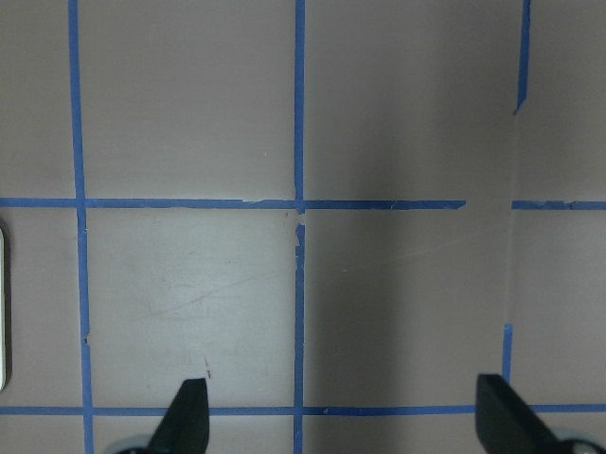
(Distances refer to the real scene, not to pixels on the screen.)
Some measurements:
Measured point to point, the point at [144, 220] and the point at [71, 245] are 85 millimeters apart.
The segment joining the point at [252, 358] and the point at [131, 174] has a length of 244 millimeters.
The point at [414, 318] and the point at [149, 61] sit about 403 millimeters from each other.
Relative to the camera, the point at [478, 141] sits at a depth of 481 millimeters.
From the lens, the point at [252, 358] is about 498 millimeters away.
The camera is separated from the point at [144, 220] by 481 millimeters.
